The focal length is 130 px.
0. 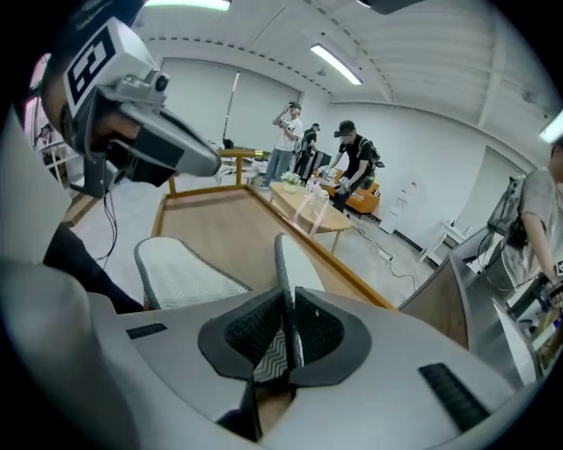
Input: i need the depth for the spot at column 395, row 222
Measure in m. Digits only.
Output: 2.15
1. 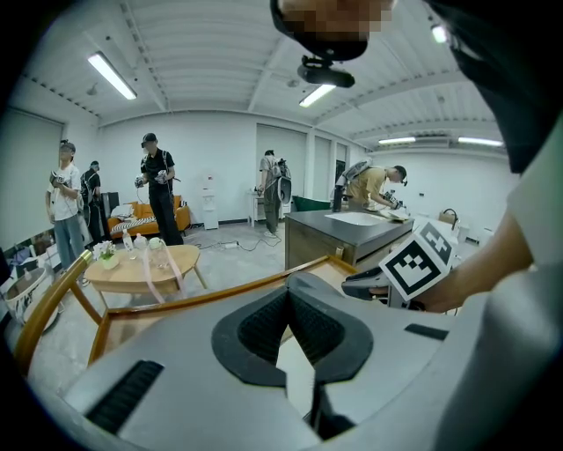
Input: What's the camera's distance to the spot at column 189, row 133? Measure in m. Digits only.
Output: 2.15
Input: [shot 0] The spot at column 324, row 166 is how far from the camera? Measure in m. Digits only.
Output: 3.51
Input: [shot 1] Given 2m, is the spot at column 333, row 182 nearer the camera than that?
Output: no
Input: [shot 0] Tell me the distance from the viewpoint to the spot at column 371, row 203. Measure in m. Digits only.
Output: 2.55
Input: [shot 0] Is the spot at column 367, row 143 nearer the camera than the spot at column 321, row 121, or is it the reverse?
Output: spot at column 367, row 143
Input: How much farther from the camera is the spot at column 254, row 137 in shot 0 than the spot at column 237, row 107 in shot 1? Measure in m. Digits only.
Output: 0.76
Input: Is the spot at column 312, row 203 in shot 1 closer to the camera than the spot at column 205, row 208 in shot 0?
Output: no
